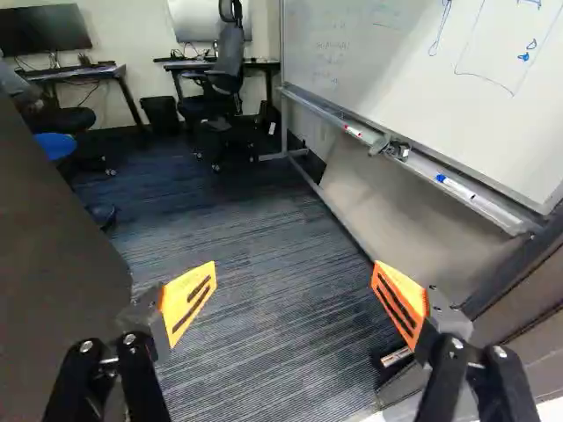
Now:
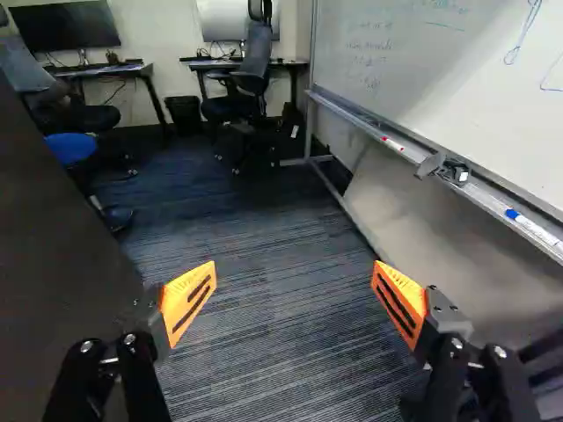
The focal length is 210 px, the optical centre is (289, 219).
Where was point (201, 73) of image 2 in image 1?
[175, 73]
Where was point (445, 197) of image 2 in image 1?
[401, 176]
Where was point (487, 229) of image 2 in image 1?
[432, 197]
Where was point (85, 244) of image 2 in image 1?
[75, 232]
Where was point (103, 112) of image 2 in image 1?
[77, 114]
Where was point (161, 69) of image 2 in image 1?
[134, 70]
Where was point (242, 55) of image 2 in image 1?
[216, 55]
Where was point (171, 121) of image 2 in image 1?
[147, 122]
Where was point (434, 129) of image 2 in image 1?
[383, 115]
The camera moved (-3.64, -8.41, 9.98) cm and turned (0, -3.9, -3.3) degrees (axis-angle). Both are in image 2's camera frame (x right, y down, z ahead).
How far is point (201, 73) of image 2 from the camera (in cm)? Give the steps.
Same point in image 1: (175, 73)
Lens distortion: small
Corrected for the turn = (175, 73) rotated by (0, 3.9, 3.3) degrees = (201, 72)
Disparity in y = 72 − 73 = -1 px, too small to triangulate
Estimated depth ≈ 237.7 cm
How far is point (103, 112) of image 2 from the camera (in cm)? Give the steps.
Same point in image 1: (77, 114)
Lens distortion: small
Corrected for the turn = (77, 114) rotated by (0, 3.9, 3.3) degrees = (110, 110)
Disparity in x = 110 − 103 = 7 px, too small to triangulate
Estimated depth ≈ 163.9 cm
